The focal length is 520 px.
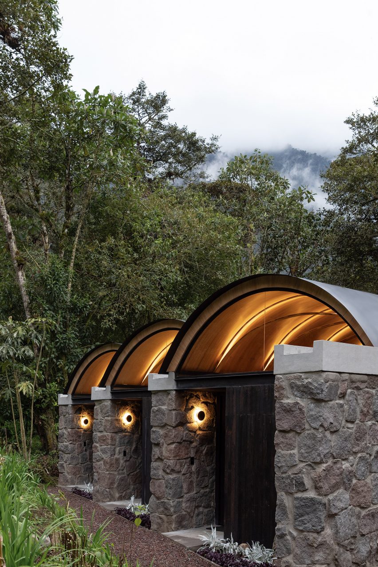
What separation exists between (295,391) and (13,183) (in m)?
13.4

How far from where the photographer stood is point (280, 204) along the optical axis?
69.3 ft

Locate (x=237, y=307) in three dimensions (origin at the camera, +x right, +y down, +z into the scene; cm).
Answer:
(68, 34, 731)

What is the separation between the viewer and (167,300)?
17.2 metres

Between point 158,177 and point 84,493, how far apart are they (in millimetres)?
15706

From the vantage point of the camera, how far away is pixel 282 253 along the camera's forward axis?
22.0m

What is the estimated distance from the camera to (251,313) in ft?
24.7

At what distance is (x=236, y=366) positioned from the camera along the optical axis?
27.1 feet

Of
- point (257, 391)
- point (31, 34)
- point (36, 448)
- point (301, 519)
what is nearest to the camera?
point (301, 519)

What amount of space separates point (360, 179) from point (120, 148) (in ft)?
26.7

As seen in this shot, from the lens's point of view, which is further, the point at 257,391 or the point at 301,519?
the point at 257,391

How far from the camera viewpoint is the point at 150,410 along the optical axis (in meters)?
9.12

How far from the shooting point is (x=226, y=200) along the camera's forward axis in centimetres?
2278

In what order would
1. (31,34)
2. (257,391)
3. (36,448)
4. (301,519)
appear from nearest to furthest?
1. (301,519)
2. (257,391)
3. (31,34)
4. (36,448)

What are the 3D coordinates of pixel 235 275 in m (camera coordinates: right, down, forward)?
(1.62, -0.29, 18.17)

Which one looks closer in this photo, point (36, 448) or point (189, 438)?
point (189, 438)

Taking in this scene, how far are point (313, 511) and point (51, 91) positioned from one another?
13325 millimetres

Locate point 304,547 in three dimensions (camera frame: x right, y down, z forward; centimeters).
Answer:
(110, 251, 494)

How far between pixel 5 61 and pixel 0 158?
8.48 ft

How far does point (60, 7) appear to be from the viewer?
563 inches

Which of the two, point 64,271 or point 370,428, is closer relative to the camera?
point 370,428

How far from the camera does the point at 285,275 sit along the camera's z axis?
20.2 feet

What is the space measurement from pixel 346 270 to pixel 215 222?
4.92m
